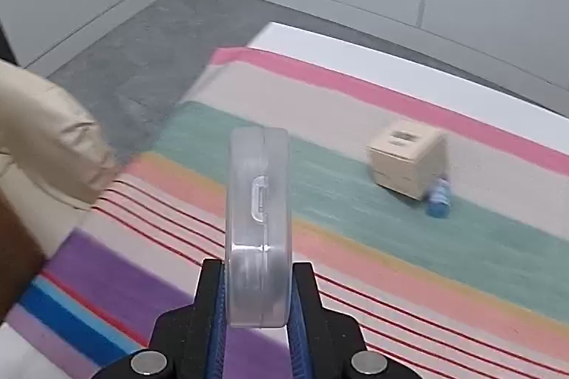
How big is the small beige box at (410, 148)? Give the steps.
Actual span ≈ 6.4 cm
Edges: (393, 190), (421, 123)
Apparent span = √((421 - 393)² + (190 - 123)²) = 73 px
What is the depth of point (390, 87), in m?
0.498
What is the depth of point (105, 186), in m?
0.459
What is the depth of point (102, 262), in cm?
37.6
